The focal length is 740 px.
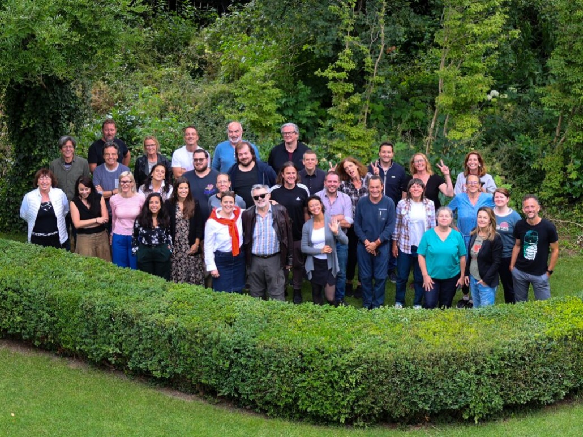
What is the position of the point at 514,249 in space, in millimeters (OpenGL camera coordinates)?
(2559, -351, -8516)

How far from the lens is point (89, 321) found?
24.3ft

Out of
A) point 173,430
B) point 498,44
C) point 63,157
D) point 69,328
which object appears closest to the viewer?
point 173,430

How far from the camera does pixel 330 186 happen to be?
9.02 meters

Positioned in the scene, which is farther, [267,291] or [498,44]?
[498,44]

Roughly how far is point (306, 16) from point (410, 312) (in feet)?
27.6

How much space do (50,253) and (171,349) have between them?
2600 millimetres

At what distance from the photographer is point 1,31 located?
820cm

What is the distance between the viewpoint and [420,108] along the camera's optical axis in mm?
15102

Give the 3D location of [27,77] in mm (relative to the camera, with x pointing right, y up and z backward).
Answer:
(-3666, 1965, -10289)

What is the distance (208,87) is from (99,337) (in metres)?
9.70

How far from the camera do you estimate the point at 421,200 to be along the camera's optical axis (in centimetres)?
902

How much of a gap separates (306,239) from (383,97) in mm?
7083

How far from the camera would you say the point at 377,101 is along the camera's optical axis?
14953 mm

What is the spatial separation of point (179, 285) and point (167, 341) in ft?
3.41

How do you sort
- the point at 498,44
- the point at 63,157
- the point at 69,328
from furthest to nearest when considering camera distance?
1. the point at 498,44
2. the point at 63,157
3. the point at 69,328

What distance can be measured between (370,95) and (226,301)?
7.65 m

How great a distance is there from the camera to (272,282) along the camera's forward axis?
8594 millimetres

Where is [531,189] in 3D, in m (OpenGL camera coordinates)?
(4.29, 0.53, -13.25)

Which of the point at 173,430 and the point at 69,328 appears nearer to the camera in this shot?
the point at 173,430

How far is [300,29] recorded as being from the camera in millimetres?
14422

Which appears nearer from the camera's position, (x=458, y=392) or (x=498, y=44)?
(x=458, y=392)

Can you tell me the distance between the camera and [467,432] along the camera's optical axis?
640 centimetres
